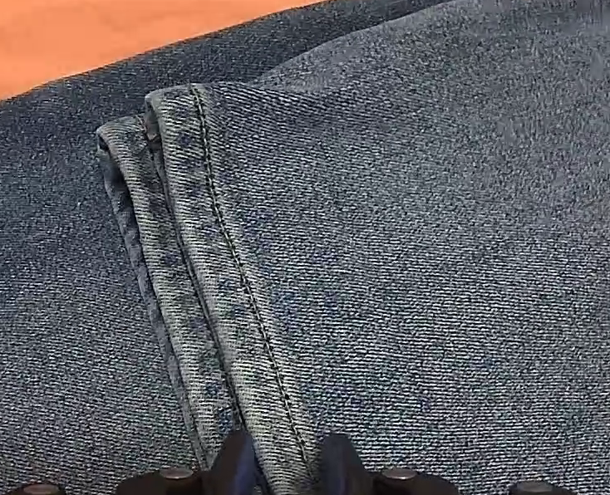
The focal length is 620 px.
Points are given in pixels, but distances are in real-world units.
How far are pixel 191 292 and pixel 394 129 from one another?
8.0 centimetres

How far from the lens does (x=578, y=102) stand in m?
0.206

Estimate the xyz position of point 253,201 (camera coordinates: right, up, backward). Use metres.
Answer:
(-0.015, 0.013, -0.175)

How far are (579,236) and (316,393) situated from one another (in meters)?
0.097

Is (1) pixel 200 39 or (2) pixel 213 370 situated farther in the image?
(1) pixel 200 39

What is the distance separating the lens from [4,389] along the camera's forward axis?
15.3 centimetres

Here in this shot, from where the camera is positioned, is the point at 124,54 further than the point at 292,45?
Yes

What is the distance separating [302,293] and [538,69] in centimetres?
12.6

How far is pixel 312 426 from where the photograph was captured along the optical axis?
0.475 feet

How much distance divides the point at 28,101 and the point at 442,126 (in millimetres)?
143

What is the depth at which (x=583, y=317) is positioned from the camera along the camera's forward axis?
0.165 m

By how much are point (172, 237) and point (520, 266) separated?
0.101 metres

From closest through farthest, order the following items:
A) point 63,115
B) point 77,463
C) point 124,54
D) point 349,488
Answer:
point 349,488
point 77,463
point 63,115
point 124,54

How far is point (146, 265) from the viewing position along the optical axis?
0.171m

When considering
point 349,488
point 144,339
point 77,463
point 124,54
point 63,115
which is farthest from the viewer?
point 124,54

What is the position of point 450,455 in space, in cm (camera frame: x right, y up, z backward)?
(3.6, -5.1, -14.3)

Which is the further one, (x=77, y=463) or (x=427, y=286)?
(x=427, y=286)

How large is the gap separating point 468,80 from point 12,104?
16.0cm

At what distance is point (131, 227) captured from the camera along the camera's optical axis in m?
0.178

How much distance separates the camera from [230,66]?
7.88 inches

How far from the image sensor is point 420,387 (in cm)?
15.2

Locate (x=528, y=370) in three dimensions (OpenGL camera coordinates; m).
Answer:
(0.061, -0.032, -0.156)

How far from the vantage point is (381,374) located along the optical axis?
15.3 cm
